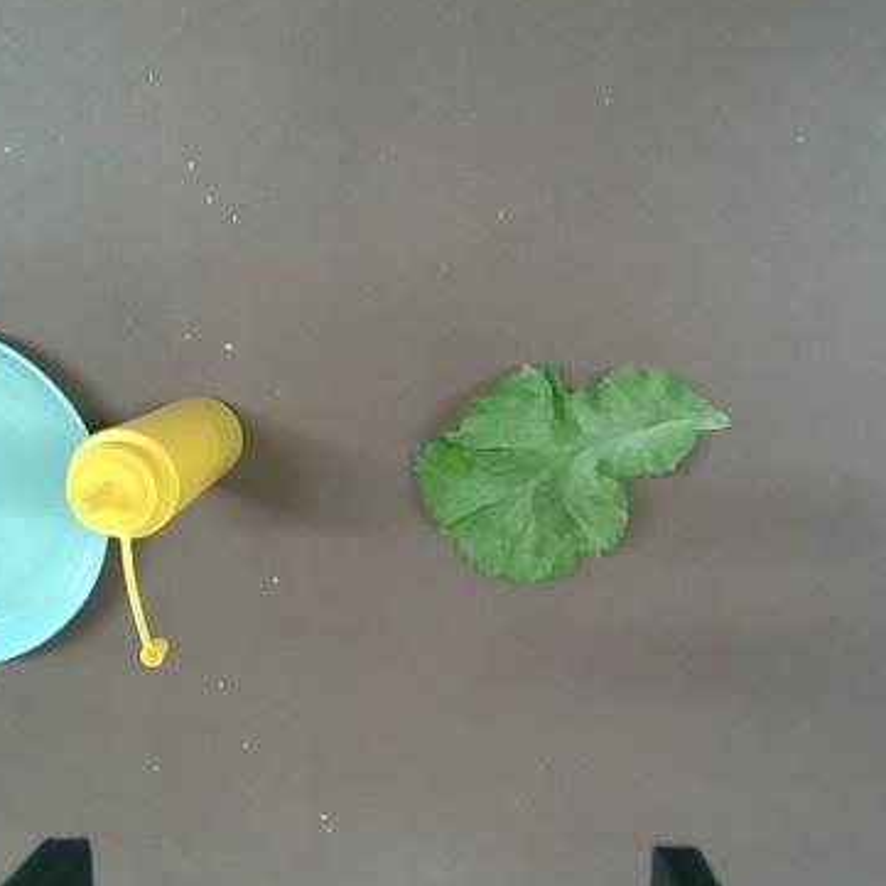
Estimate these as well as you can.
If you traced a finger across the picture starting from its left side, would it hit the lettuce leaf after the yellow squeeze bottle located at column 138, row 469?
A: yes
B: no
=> A
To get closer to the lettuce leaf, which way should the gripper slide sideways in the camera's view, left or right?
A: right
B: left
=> A
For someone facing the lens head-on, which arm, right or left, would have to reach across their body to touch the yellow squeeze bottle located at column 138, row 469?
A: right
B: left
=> B
